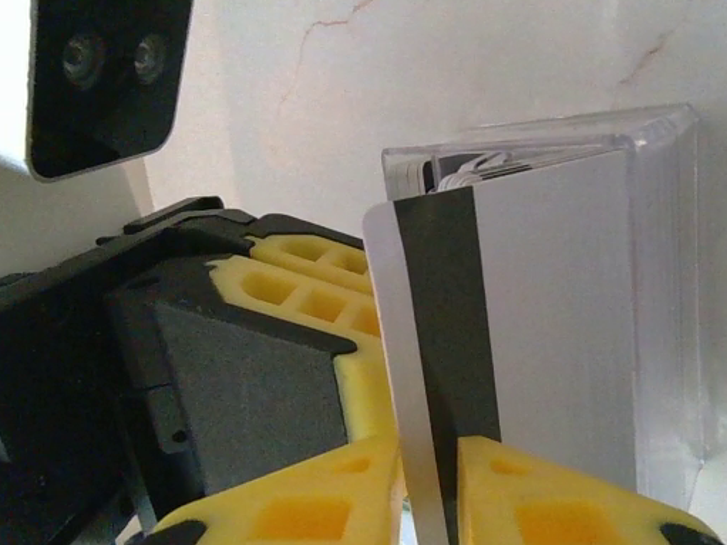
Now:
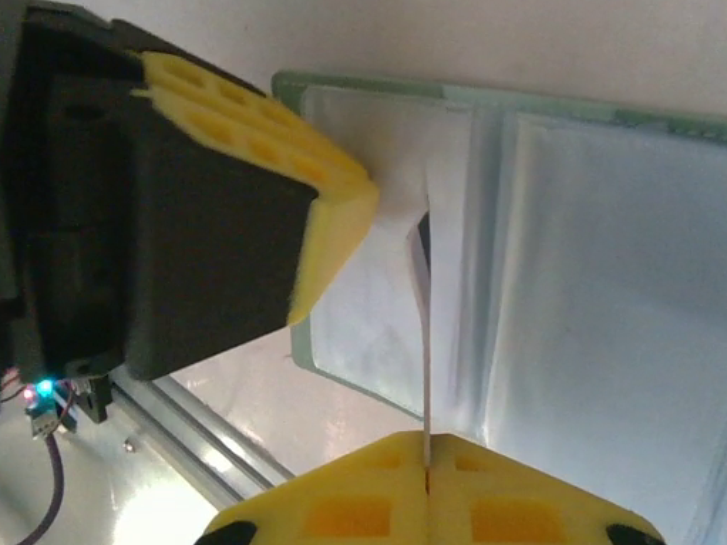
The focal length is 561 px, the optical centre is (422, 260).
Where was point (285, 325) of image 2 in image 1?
moved
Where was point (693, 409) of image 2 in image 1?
out of view
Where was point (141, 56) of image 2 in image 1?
moved
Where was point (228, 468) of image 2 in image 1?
out of view
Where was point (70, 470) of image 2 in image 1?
out of view
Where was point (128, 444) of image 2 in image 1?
out of view
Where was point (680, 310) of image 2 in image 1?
out of view
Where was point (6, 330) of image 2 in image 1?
on the gripper
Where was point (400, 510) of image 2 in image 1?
on the gripper
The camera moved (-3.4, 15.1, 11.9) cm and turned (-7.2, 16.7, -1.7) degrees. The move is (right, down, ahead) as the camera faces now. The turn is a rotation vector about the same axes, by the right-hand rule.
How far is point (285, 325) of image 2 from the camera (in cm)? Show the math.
Match in image 1: it moved, so can't triangulate
Depth: about 13.0 cm
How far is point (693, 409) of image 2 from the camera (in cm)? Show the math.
Match in image 1: out of view, so can't triangulate
Depth: about 12.8 cm
